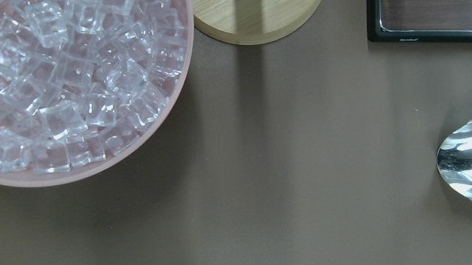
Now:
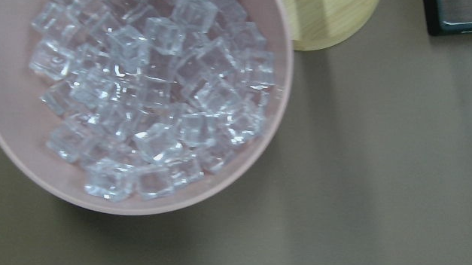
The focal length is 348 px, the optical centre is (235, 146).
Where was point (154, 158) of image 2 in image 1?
[57, 134]
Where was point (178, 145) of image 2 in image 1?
[84, 124]
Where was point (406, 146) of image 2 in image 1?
[333, 150]
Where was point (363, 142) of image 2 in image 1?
[290, 142]
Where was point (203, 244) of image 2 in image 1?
[118, 228]
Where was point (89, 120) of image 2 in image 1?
[0, 91]
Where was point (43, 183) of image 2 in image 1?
out of view
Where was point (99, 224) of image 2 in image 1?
[17, 198]
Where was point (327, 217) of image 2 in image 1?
[245, 214]
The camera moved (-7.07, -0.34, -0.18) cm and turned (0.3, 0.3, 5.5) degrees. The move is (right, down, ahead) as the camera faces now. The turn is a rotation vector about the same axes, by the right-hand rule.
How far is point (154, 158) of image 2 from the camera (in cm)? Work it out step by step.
In image 1: (57, 134)
Lens distortion: small
With the camera's turn undone = (57, 134) rotated by (-0.3, -0.3, -5.5) degrees = (54, 153)
Shift in x = 54 - 154 = -100 px
Pixels from centre = 54 - 235 = -181 px
Depth = (focal length · move right - pixels from centre · move ahead) / shift = (348 · (-7.07) - (-181) · (-0.18)) / (-100) = (-2460.36 - 32.58) / (-100) = -2492.94 / (-100) = 24.9 cm
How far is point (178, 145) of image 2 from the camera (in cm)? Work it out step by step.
In image 1: (84, 124)
Lens distortion: small
With the camera's turn undone = (84, 124) rotated by (-0.3, -0.3, -5.5) degrees = (81, 140)
Shift in x = 81 - 178 = -97 px
Pixels from centre = 81 - 235 = -154 px
Depth = (focal length · move right - pixels from centre · move ahead) / shift = (348 · (-7.07) - (-154) · (-0.18)) / (-97) = (-2460.36 - 27.72) / (-97) = -2488.08 / (-97) = 25.7 cm
